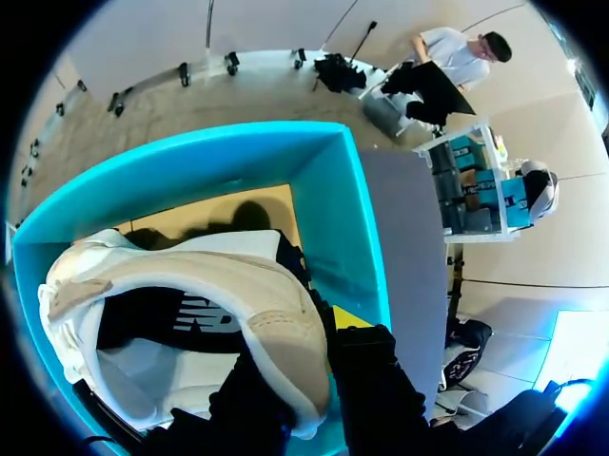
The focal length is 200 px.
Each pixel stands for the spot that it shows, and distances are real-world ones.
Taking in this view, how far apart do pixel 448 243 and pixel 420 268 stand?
5.389 feet

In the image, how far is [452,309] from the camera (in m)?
1.56

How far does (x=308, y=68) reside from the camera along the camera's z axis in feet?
3.69

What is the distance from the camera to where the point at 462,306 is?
4.864 feet

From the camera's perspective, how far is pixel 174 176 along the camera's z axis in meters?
0.11

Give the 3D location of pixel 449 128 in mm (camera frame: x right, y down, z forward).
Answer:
(1300, -1041, 1471)

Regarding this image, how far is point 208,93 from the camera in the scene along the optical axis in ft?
2.81

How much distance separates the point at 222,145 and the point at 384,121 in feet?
5.38

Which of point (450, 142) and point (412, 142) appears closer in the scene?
point (450, 142)

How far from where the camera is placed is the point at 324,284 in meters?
0.21

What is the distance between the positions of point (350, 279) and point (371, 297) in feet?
0.09

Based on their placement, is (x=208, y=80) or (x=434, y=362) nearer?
(x=434, y=362)

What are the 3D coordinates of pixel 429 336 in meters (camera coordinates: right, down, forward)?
(0.252, 0.235, 0.360)

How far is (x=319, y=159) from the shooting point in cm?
15.8

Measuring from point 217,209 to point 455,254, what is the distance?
208.5 cm

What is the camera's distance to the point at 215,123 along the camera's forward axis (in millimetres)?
884

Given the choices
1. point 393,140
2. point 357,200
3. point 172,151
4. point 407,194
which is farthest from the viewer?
point 393,140

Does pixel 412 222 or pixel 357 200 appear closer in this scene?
pixel 357 200

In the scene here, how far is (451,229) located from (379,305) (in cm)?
147.2

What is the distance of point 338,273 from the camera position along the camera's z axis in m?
0.17

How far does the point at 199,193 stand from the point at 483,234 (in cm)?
145.5

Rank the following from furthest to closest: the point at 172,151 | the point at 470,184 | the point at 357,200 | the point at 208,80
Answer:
1. the point at 470,184
2. the point at 208,80
3. the point at 357,200
4. the point at 172,151

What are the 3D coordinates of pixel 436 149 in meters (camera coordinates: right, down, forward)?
(0.920, -0.656, 1.269)
